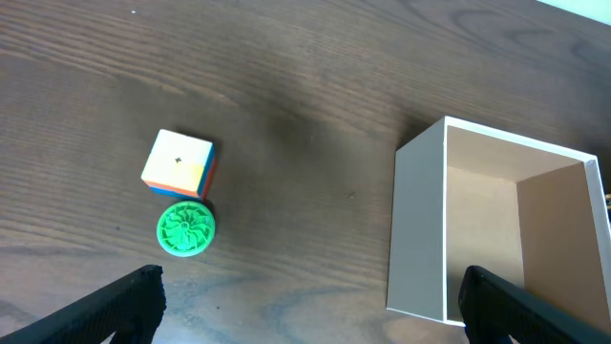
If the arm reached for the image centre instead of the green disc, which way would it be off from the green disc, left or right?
right
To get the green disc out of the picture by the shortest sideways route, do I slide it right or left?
left
